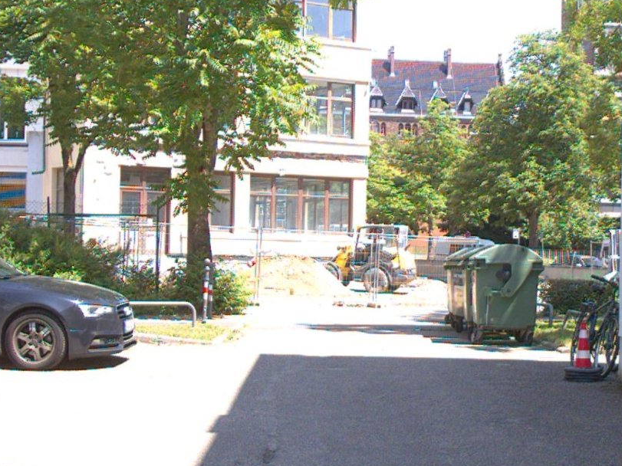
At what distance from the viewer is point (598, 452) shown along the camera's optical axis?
865 centimetres

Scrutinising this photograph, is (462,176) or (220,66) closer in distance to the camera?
(220,66)

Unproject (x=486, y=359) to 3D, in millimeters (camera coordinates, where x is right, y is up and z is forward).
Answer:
(2226, -1536, 15584)

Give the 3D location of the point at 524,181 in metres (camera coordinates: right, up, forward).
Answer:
(11.17, 2.58, 64.36)

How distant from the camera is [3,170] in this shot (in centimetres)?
5647

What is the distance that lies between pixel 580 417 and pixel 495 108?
183ft

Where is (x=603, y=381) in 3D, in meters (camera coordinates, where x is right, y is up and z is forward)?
(3.17, -1.53, 13.23)

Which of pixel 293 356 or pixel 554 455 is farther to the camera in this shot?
pixel 293 356

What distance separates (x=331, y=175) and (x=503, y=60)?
599 inches

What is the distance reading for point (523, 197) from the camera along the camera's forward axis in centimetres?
6696

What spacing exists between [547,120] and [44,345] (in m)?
53.9

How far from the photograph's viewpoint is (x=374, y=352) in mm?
16128

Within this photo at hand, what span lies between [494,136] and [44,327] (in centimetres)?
5379

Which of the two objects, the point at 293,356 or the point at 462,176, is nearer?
the point at 293,356

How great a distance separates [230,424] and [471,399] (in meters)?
2.69

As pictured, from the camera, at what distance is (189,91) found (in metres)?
22.8

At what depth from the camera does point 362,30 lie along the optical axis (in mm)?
56809

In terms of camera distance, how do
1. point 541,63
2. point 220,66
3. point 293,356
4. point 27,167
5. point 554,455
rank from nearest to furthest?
point 554,455
point 293,356
point 220,66
point 27,167
point 541,63

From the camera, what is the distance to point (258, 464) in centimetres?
841

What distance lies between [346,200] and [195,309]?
32343 mm

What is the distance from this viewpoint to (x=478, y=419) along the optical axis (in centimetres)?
1036

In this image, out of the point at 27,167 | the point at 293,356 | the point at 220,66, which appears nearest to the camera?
the point at 293,356

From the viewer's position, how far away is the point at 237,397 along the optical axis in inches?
463
